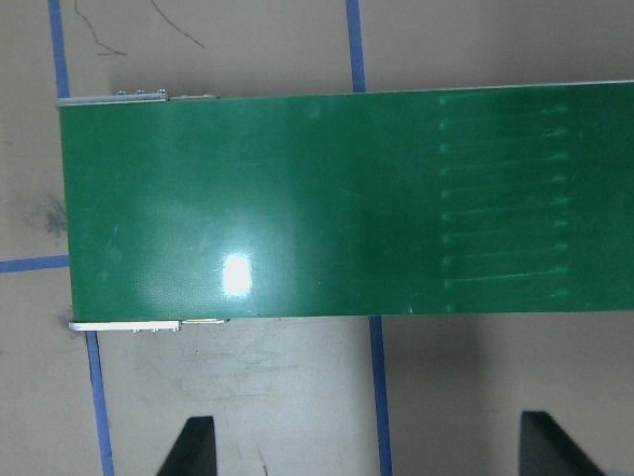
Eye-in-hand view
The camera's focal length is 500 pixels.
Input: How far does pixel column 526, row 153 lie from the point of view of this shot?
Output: 32.7 cm
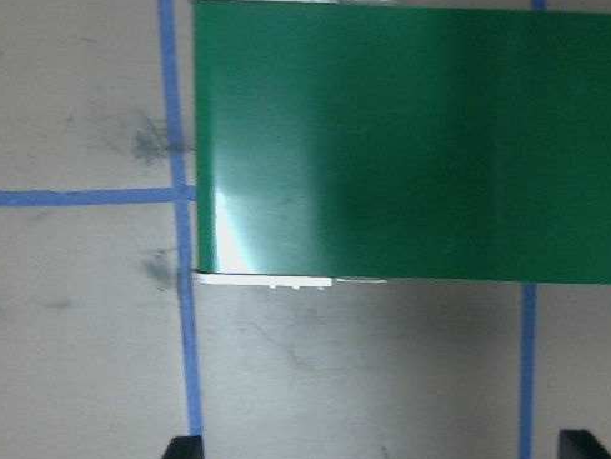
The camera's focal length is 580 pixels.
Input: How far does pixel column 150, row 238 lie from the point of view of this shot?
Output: 40.5 cm
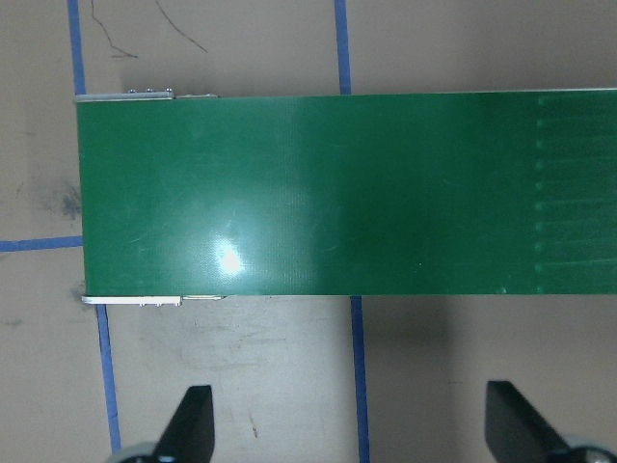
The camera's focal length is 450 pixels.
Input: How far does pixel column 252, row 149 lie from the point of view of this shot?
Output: 33.8 cm
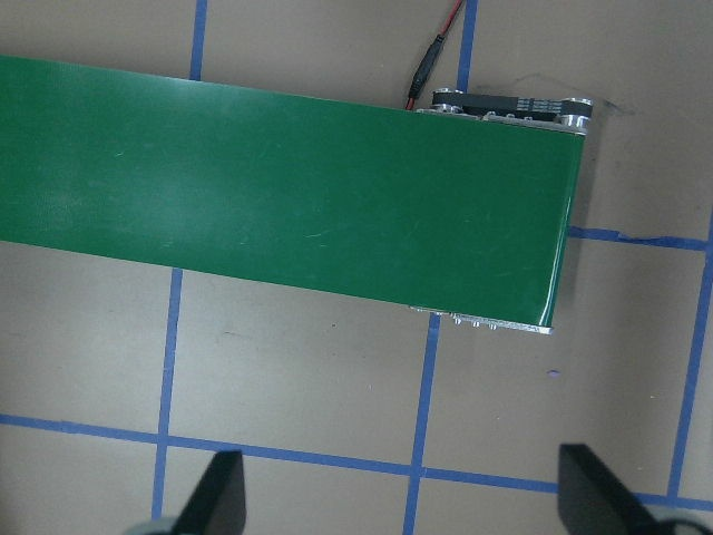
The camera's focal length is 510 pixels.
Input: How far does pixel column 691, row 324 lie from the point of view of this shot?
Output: 46.7 cm
